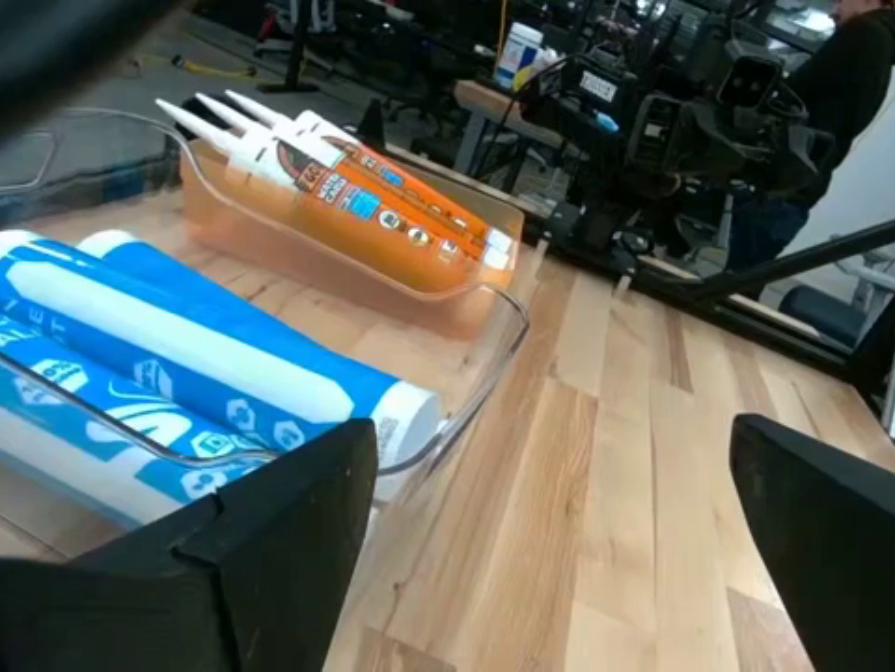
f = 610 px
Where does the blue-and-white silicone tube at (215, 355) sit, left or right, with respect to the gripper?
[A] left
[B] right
[A] left
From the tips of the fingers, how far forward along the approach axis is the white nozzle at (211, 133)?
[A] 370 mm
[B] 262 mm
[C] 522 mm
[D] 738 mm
[A] 370 mm
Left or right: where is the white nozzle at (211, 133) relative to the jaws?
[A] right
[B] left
[B] left
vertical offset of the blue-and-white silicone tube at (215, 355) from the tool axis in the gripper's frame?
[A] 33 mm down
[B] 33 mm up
[A] 33 mm down
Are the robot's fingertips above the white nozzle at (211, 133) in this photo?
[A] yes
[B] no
[B] no
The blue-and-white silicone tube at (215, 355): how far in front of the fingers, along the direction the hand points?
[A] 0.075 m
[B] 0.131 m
[B] 0.131 m
